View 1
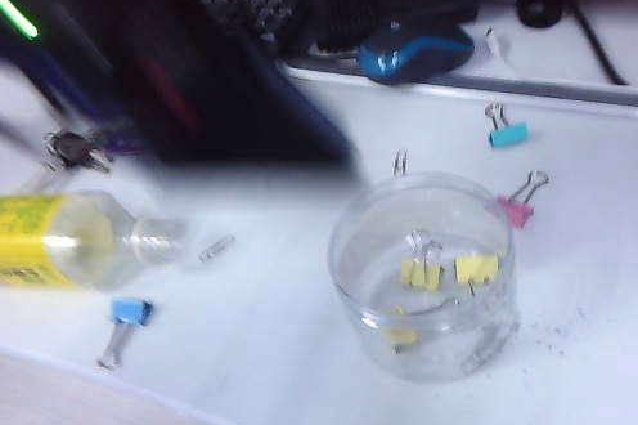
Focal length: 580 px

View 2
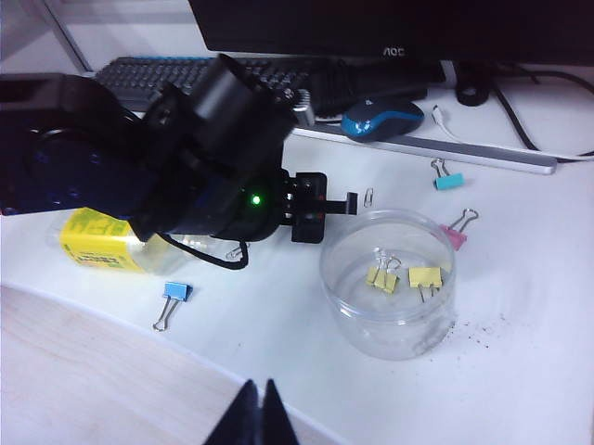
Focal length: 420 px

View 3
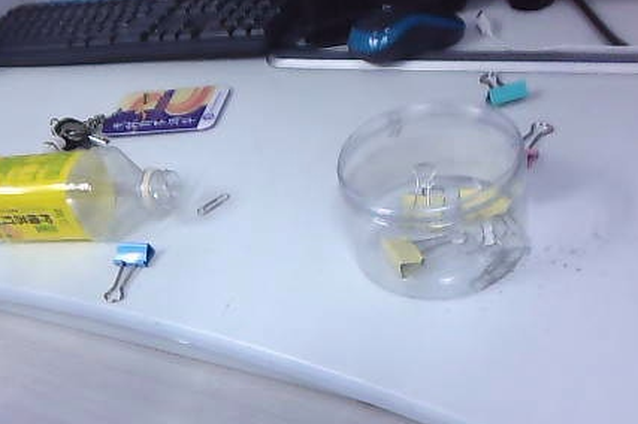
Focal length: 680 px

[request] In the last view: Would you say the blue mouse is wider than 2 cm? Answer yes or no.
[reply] yes
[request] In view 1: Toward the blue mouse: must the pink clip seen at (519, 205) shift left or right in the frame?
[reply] left
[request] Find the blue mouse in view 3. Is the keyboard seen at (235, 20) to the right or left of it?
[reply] left
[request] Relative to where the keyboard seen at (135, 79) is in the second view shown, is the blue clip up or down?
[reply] down
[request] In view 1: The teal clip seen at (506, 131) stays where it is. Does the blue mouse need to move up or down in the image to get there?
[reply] down
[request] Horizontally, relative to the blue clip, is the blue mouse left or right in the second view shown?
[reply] right
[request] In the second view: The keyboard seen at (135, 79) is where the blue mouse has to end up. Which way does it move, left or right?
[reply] left
